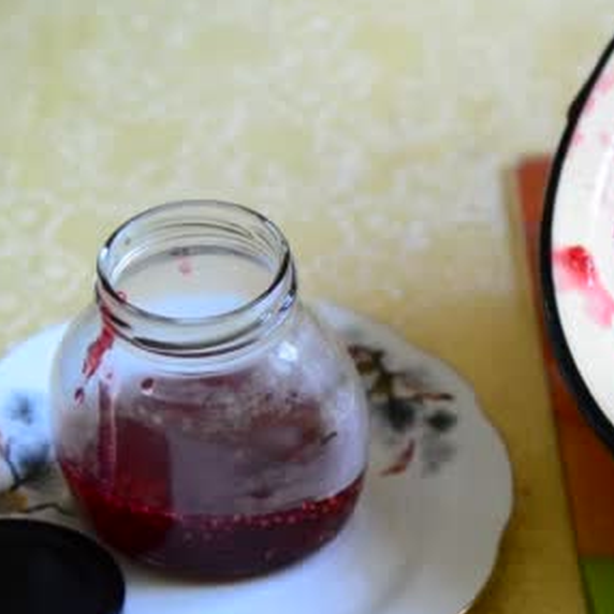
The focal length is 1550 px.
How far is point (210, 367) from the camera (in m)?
0.710
